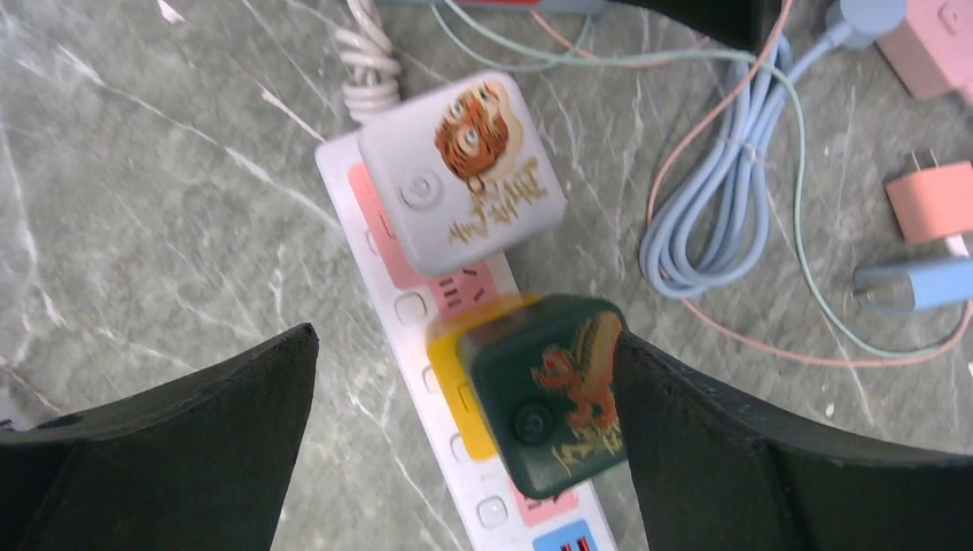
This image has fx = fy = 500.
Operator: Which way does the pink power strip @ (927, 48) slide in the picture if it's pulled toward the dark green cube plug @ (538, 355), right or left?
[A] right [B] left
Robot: [B]
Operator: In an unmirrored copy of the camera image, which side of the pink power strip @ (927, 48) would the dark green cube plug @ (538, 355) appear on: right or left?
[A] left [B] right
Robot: [A]
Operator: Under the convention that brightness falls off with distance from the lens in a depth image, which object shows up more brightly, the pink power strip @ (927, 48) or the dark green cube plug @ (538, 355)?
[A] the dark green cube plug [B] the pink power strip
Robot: [A]
